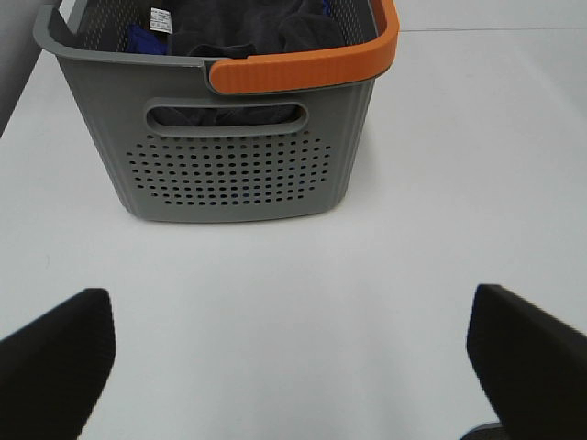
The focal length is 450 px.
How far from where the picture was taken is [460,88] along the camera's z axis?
615 millimetres

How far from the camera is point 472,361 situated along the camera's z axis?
12.0 cm

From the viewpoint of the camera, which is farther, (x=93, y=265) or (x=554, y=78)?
(x=554, y=78)

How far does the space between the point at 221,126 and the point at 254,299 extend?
0.15m

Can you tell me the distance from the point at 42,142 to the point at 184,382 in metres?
0.33

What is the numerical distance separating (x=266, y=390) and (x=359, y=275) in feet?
0.43

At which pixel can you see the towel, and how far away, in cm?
(243,23), 58.8 cm

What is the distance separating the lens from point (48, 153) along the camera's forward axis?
0.50 meters

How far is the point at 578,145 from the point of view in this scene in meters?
0.55

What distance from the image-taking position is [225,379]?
34.8 centimetres

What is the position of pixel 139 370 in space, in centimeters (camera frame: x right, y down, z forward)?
(-11.7, 13.1, 35.0)

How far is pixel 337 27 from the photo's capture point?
0.49 metres

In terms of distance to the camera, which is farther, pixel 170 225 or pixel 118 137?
pixel 170 225

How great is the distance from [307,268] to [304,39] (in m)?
0.23

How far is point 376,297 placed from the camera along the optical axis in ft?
1.31

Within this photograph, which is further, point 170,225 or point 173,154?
point 170,225

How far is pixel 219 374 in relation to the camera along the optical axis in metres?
0.35

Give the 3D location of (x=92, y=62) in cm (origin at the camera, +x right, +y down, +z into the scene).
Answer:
(-13.0, -9.0, 29.8)
